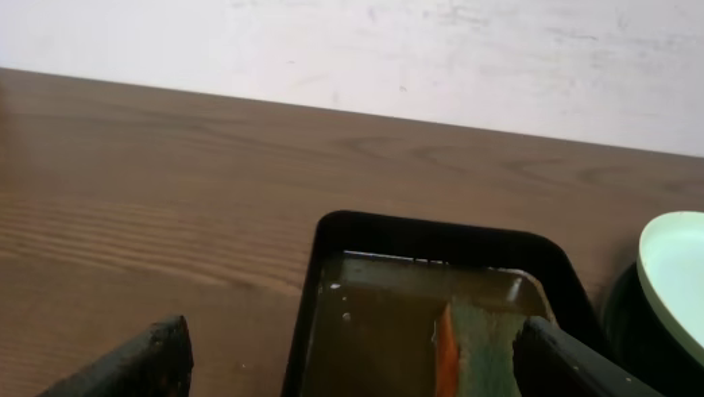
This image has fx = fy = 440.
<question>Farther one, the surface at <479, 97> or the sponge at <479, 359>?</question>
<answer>Farther: the surface at <479, 97></answer>
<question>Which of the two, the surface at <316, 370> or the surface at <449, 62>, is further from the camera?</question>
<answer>That's the surface at <449, 62>.</answer>
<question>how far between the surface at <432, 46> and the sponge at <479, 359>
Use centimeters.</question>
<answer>Close to 41.8 centimetres.</answer>
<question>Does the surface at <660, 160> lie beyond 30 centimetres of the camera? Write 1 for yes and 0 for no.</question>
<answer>1</answer>
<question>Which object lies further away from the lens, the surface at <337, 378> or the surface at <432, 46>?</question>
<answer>The surface at <432, 46>.</answer>
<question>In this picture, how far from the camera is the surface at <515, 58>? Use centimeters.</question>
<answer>Around 55.6 centimetres.</answer>
